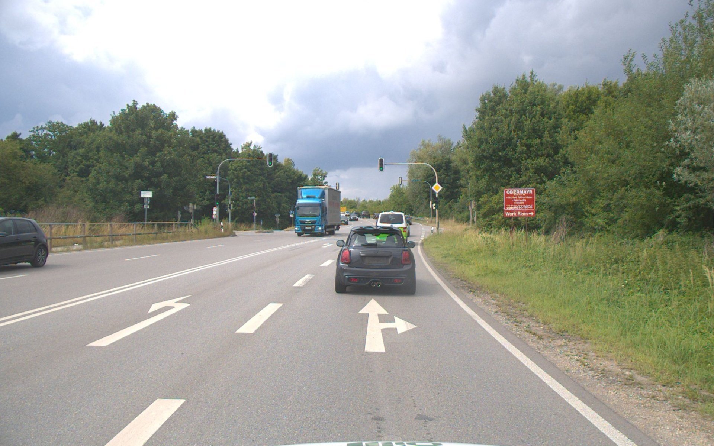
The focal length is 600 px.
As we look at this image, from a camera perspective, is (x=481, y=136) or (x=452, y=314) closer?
(x=452, y=314)

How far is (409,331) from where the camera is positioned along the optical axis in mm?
8476

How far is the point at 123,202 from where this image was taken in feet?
154

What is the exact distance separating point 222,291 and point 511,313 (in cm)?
606

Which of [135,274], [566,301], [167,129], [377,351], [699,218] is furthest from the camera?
[167,129]

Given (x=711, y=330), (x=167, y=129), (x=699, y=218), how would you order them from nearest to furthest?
(x=711, y=330) < (x=699, y=218) < (x=167, y=129)

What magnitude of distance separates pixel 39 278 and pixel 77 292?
3.27m

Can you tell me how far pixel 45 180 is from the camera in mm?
43431

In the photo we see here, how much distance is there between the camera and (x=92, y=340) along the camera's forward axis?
7.58 m

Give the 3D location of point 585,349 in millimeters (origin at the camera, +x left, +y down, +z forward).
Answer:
(-2770, 1541, 7474)

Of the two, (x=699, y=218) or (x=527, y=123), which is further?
(x=527, y=123)

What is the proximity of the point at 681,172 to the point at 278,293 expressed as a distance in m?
13.1

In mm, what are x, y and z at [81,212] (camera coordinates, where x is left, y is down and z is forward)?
(19090, -480, 40783)

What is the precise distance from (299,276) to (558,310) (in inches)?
304

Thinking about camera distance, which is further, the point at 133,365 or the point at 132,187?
the point at 132,187

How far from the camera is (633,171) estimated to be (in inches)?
732

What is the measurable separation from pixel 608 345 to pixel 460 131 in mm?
37106

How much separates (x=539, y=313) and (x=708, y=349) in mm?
3198

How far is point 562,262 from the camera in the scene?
47.5 ft

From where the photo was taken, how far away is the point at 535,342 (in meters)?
7.87

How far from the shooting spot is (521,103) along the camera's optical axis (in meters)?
40.9

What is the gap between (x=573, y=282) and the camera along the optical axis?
1283 centimetres

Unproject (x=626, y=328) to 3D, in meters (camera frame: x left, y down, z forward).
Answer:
(-3.70, 1.45, 8.41)
